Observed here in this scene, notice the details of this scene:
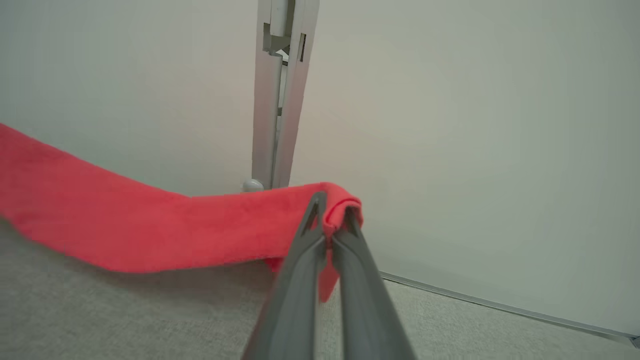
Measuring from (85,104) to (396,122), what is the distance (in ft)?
1.898

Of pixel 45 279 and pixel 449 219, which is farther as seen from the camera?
pixel 449 219

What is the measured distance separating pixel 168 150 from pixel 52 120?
273 mm

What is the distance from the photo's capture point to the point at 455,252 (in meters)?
0.473

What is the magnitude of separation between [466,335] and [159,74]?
0.536 meters

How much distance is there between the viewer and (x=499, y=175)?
0.391 metres

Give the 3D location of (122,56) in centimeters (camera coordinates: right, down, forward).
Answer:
(-33.4, -20.5, 40.6)

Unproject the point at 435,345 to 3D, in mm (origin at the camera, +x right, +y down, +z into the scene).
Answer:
(85, 123, 177)

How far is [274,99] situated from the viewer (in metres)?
0.401

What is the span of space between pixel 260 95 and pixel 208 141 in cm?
14.0

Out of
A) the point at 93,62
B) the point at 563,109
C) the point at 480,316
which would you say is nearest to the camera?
the point at 480,316

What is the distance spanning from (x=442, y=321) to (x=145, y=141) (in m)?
0.556

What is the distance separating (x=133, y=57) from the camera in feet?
1.328

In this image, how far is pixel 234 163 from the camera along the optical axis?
1.543 feet

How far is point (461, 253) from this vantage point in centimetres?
47.1

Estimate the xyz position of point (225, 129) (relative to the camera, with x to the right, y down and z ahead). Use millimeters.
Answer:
(-167, -86, 440)

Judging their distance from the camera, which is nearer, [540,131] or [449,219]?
[540,131]

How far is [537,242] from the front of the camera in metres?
0.433

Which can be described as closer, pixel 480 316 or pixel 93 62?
pixel 480 316

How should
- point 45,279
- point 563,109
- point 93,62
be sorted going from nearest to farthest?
point 45,279 → point 563,109 → point 93,62

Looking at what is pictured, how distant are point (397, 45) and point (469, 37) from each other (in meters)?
0.091

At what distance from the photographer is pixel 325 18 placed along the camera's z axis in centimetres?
33.5

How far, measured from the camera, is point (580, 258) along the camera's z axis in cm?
43.3
